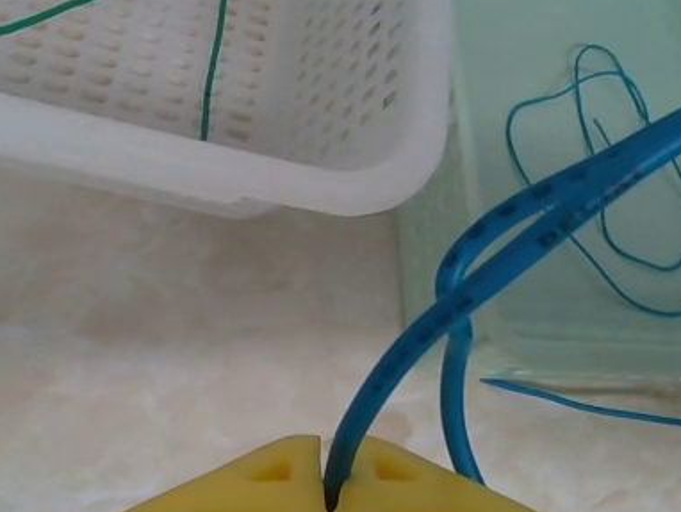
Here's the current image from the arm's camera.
does the surface at (640, 95) sit further than 90 centimetres away from the lens
=> No.
camera to the surface at (601, 436) distance pls
(in centimeters)
=> 32.6 centimetres.
Is the surface at (172, 214) or the surface at (237, 195) the nearer one?
=> The surface at (237, 195).
Compare the depth of the surface at (155, 457) and the surface at (628, 423); which is closer to the camera?
=> The surface at (155, 457).
The surface at (671, 207) is how far from the camera (centimeters)?
=> 39.1 centimetres.
Straight-line distance, the surface at (601, 436) to the surface at (640, 95) (centimeters)?
=> 20.9 centimetres.
